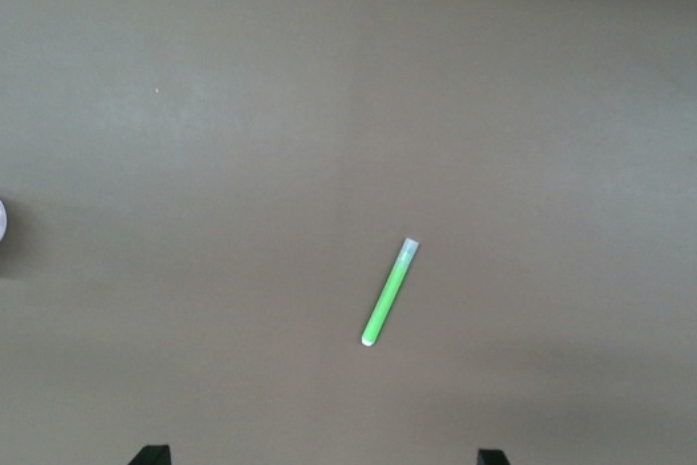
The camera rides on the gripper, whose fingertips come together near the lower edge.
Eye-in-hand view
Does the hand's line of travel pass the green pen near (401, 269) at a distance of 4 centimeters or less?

No.

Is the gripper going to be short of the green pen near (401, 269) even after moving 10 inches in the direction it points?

Yes.

